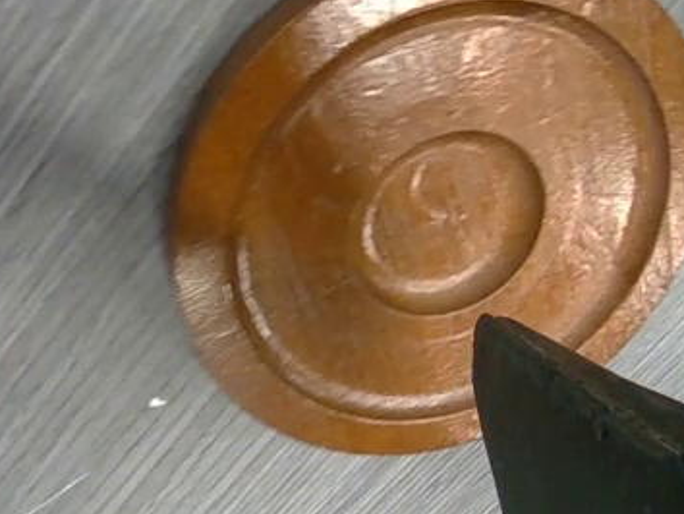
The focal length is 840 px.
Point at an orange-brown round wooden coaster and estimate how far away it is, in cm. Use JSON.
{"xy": [447, 167], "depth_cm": 15.7}
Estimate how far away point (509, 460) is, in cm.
12.9
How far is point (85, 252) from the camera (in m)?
0.16
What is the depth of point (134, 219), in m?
0.16
